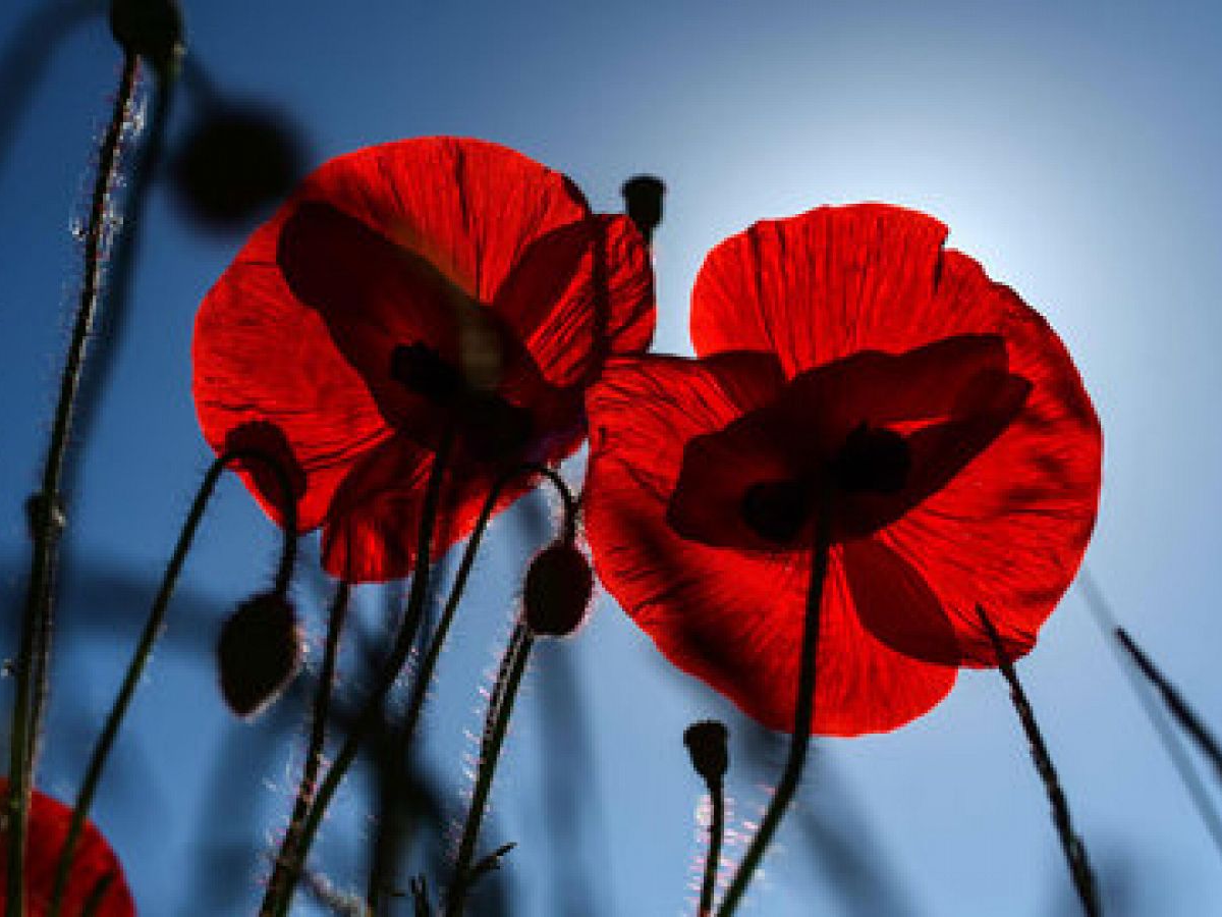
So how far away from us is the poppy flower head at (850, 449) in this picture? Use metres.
0.287 metres

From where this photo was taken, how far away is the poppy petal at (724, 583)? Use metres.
0.309 metres

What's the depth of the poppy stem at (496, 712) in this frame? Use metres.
0.262 metres

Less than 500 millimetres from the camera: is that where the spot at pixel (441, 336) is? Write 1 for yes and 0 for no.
1

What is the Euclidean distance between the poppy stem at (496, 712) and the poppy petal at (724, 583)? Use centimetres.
5.8 centimetres

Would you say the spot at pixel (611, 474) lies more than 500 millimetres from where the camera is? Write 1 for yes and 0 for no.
0

